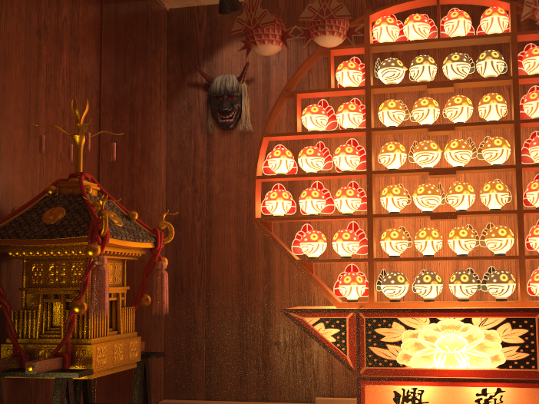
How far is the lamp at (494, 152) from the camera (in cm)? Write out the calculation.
Edge pixels: (477, 150), (511, 150)
Actual span ≈ 16.6 cm
Apparent span = 511 − 477 = 34 px
Focal length ≈ 680 px
Distance from the camera = focal length × actual span / apparent span = 680 × 16.6 / 34 = 332.0 cm
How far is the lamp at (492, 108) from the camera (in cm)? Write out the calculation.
Edge pixels: (477, 107), (507, 107)
Actual span ≈ 14.7 cm
Apparent span = 507 − 477 = 30 px
Distance from the camera = focal length × actual span / apparent span = 680 × 14.7 / 30 = 333.2 cm
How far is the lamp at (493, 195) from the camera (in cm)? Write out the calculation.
Edge pixels: (482, 204), (506, 185)
Actual span ≈ 14.8 cm
Apparent span = √((506 − 482)² + (204 − 185)²) = 31 px
Distance from the camera = focal length × actual span / apparent span = 680 × 14.8 / 31 = 324.6 cm
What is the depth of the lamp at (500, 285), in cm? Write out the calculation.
Edge pixels: (485, 272), (513, 292)
Actual span ≈ 16.9 cm
Apparent span = √((513 − 485)² + (292 − 272)²) = 34 px
Distance from the camera = focal length × actual span / apparent span = 680 × 16.9 / 34 = 338.0 cm
